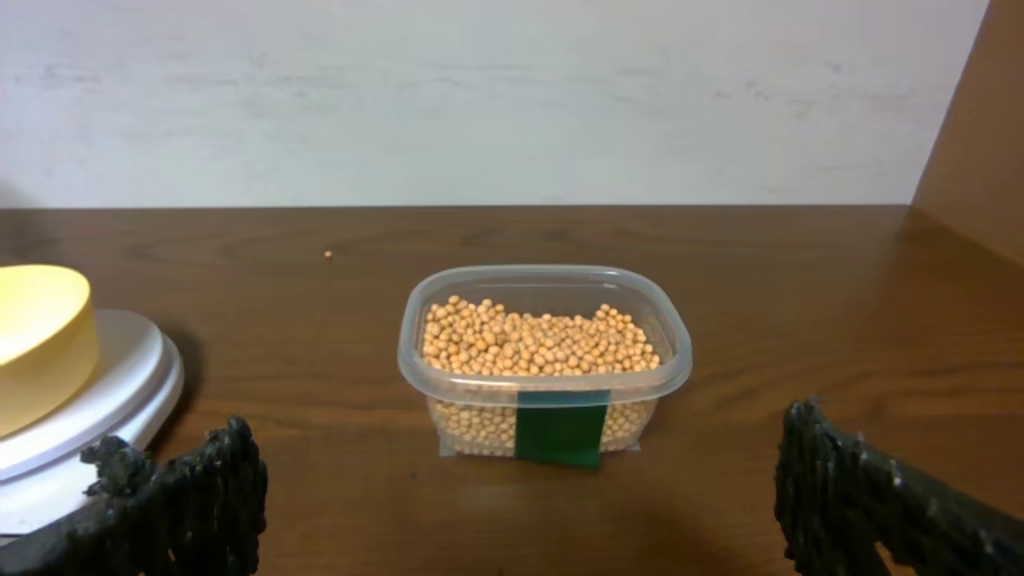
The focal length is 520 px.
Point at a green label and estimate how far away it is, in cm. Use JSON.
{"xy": [556, 431], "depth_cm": 27.7}
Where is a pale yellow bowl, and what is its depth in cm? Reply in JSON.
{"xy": [48, 327], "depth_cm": 27.2}
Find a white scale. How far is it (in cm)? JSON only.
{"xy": [122, 405], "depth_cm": 28.6}
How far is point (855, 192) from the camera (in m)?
0.645
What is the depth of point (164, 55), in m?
0.518
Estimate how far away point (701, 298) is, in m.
0.456
